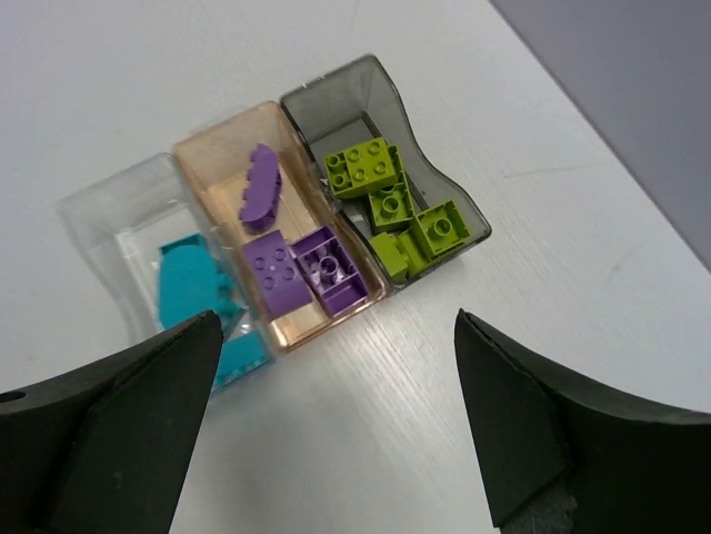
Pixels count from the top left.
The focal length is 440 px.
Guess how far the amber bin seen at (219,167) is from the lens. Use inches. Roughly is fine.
13 inches, roughly.
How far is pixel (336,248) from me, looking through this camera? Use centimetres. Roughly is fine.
Somewhere near 31 centimetres.
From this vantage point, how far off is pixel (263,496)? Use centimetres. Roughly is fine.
Around 31 centimetres.
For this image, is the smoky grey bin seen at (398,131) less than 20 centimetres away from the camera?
no
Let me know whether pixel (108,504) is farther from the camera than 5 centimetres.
yes
